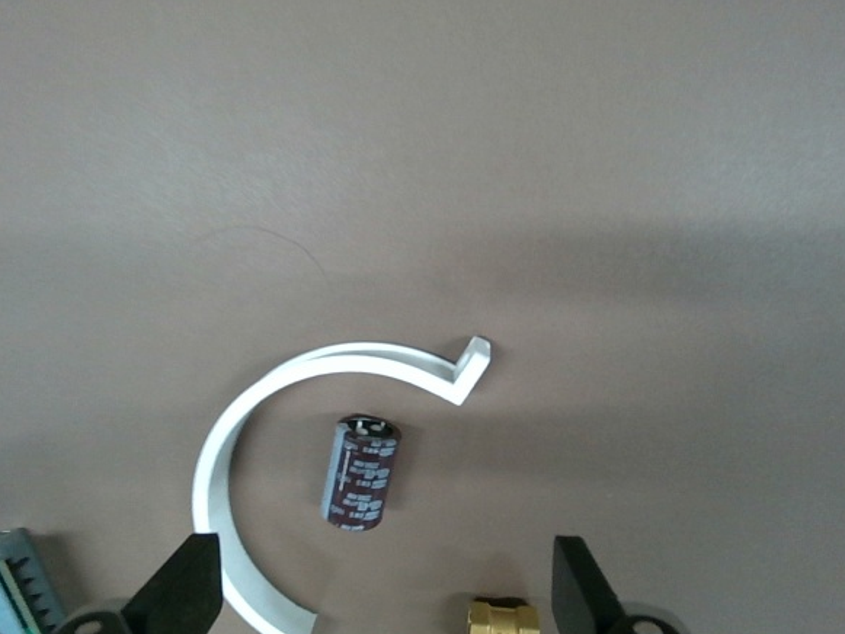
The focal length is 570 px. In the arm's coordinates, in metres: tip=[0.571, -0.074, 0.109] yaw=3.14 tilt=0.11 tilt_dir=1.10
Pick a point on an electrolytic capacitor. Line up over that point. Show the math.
Electrolytic capacitor: pixel (362, 473)
Spot straight below the gripper: (412, 437)
Error right in the picture: about -0.020 m
Error up in the picture: about -0.006 m
Picture right, in the arm's axes = (cos(yaw), sin(yaw)) = (cos(3.14), sin(3.14)) = (-1.000, 0.002)
Picture up, in the arm's axes = (-sin(yaw), cos(yaw)) = (-0.002, -1.000)
Move = error right * picture right + error up * picture up = -0.020 * (-1.000, 0.002) + (-0.006) * (-0.002, -1.000) = (0.020, 0.006) m
New position = tip + move = (0.571, -0.074) + (0.020, 0.006) = (0.591, -0.068) m
Distance to move = sqrt(0.020^2 + 0.006^2) = 0.021 m
Lined up already (within 0.02 m)? 0.021 >= 0.02, so no
